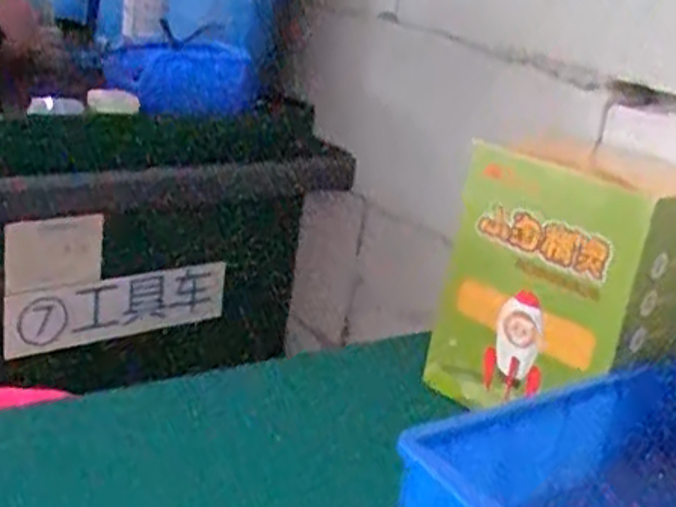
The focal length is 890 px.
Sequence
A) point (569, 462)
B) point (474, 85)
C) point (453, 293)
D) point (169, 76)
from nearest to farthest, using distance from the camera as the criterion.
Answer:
point (569, 462)
point (453, 293)
point (169, 76)
point (474, 85)

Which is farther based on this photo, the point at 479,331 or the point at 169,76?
the point at 169,76

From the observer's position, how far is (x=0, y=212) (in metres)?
0.83

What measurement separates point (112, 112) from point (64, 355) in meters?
0.31

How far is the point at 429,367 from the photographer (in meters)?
0.74

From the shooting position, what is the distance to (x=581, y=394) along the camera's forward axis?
23.94 inches

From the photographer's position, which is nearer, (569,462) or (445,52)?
(569,462)

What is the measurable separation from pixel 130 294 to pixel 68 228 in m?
0.11

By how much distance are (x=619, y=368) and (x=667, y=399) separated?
0.136 feet

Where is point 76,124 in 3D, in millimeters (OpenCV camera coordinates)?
(-227, -112, 770)

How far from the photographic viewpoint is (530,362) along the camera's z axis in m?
0.68

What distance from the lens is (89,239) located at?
95.5 centimetres

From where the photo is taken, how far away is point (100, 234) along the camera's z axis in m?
0.97

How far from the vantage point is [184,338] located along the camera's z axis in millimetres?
1115

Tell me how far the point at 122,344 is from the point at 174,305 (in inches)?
2.95

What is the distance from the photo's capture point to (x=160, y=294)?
1.01m

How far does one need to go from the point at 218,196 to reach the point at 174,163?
109 mm

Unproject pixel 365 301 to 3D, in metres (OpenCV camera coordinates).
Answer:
(0.038, 0.065, 1.215)

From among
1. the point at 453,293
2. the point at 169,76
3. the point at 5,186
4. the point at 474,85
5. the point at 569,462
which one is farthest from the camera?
the point at 474,85

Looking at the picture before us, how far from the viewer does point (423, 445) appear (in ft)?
1.79

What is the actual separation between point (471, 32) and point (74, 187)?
523 millimetres

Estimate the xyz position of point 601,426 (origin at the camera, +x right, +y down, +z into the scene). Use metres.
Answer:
(0.181, 0.119, 0.619)

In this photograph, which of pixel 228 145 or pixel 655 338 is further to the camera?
pixel 228 145
